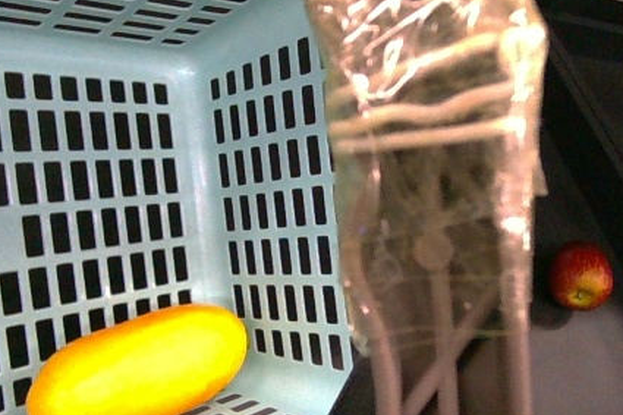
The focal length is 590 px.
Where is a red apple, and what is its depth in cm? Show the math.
Position in the image: (579, 274)
Endpoints: (576, 308), (587, 243)
Size in pixels = sqrt((587 - 576)**2 + (308 - 243)**2) = 66 px
Actual size ~ 8.6 cm
Distance from the camera = focal length * actual size / size in pixels = 590 * 8.6 / 66 = 76.9 cm
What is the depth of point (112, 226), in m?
0.33
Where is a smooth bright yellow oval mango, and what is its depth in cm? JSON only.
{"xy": [126, 377], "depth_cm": 28.5}
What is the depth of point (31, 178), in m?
0.30
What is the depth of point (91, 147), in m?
0.32
